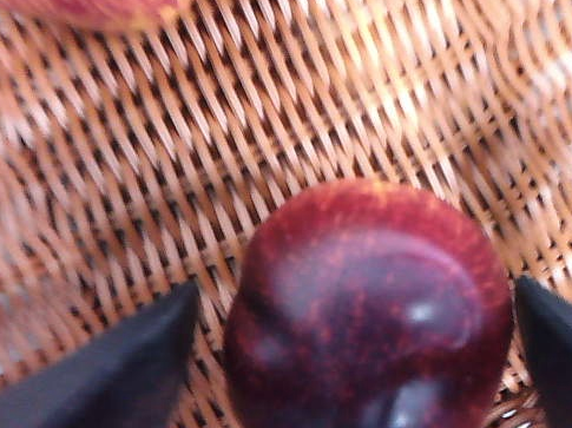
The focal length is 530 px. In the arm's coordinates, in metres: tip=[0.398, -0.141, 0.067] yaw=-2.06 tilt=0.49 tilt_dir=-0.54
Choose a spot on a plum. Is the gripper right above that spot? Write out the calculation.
Plum: pixel (369, 315)
Spot straight below the gripper: (362, 293)
Offset right in the picture ≈ 0.001 m
Offset up in the picture ≈ 0.000 m
Picture right, in the arm's axes = (cos(yaw), sin(yaw)) = (cos(-2.06), sin(-2.06)) = (-0.470, -0.883)
Picture up, in the arm's axes = (-sin(yaw), cos(yaw)) = (0.883, -0.470)
Move = offset right · picture right + offset up · picture up = 0.001 · (-0.470, -0.883) + 0.000 · (0.883, -0.470) = (0.000, -0.001) m
Target = tip + move = (0.398, -0.141) + (0.000, -0.001) = (0.398, -0.142) m
Length of the move = √(0.000² + (-0.001)²) = 0.001 m
Lined up (within 0.02 m)? 0.001 < 0.02, so yes
